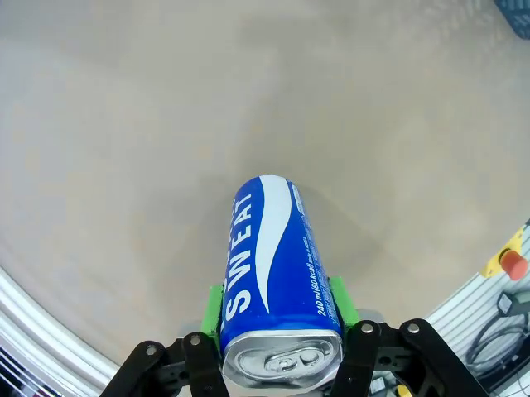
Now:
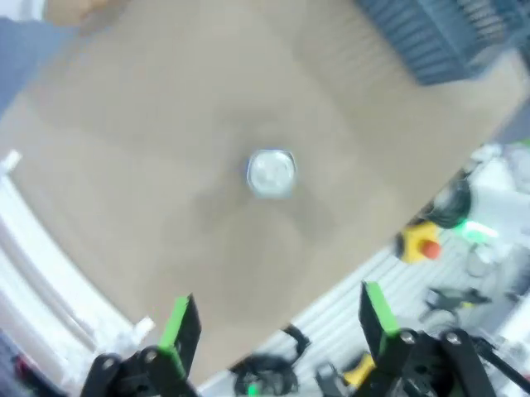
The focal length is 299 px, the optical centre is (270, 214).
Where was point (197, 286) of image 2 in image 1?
hidden
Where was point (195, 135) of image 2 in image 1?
[149, 160]
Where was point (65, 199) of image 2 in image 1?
[24, 258]
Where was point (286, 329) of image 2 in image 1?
hidden
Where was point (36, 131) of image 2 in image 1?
out of view
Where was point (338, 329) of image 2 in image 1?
hidden
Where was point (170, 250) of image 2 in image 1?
[157, 314]
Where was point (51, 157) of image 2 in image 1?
out of view
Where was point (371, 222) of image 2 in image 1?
[447, 261]
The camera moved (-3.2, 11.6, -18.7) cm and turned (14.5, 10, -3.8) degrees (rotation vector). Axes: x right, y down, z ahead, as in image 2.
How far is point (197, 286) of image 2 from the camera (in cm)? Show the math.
In image 1: hidden, so can't triangulate
Estimated depth ≈ 44.1 cm
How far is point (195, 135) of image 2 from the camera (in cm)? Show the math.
In image 1: (149, 160)
Lens distortion: too large to triangulate
Estimated depth ≈ 40.1 cm
